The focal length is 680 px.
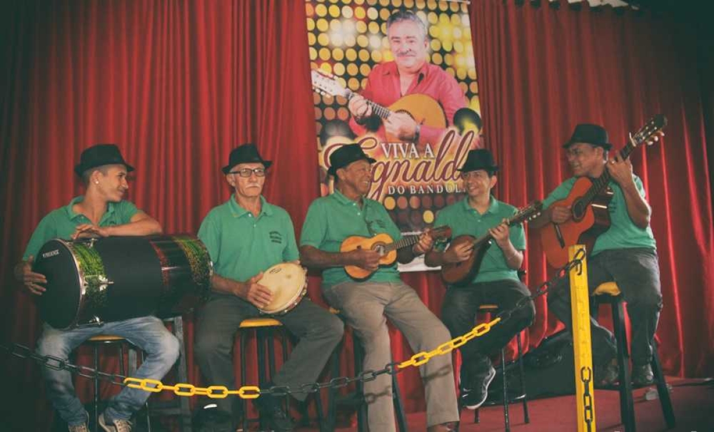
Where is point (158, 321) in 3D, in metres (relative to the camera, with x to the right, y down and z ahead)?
(-1.07, 0.57, 3.68)

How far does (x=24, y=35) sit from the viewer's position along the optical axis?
4.31 metres

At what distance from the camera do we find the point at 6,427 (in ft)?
13.4

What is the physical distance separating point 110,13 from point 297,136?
1.48m

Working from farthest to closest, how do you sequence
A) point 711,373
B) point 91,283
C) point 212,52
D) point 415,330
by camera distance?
point 711,373
point 212,52
point 415,330
point 91,283

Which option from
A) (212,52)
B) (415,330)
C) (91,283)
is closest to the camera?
(91,283)

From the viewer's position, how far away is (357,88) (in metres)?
5.05

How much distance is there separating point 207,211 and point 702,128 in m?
4.38

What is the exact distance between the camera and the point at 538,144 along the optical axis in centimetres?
560

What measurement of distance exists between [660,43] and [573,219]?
108 inches

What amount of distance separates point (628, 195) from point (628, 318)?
205 centimetres

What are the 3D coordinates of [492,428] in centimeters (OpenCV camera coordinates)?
(84, 131, 421)

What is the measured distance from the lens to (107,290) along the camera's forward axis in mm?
3283

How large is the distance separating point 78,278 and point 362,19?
2955 mm

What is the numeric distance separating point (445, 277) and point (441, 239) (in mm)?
321

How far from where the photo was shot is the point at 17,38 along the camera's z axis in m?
4.30

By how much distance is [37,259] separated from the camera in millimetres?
3383

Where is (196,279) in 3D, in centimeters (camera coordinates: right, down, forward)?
(-84, 33, 359)

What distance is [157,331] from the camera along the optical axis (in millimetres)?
3607

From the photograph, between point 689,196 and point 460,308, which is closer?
point 460,308

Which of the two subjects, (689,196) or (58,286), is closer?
(58,286)

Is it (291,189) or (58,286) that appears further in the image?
(291,189)

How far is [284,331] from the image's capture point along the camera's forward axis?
432 centimetres
